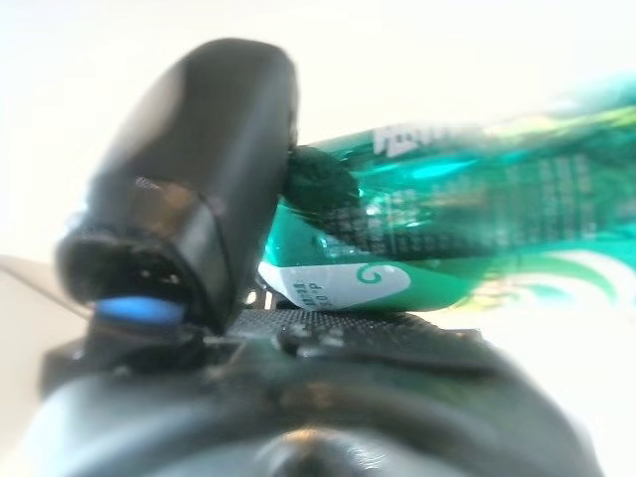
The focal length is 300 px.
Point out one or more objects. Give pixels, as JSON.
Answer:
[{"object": "can", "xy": [477, 230]}]

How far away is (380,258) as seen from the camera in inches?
2.95

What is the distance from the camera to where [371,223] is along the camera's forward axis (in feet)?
0.24
